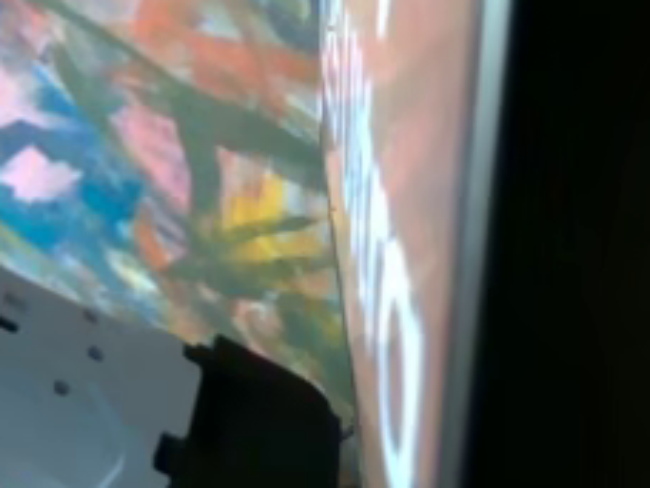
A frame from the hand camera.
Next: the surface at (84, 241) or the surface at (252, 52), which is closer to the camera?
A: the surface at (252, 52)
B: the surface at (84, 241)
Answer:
A
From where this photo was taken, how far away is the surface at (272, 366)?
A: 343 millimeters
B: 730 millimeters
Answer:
A
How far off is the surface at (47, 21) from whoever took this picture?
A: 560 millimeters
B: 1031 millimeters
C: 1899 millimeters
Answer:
B
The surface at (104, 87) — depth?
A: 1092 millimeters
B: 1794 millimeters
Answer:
A
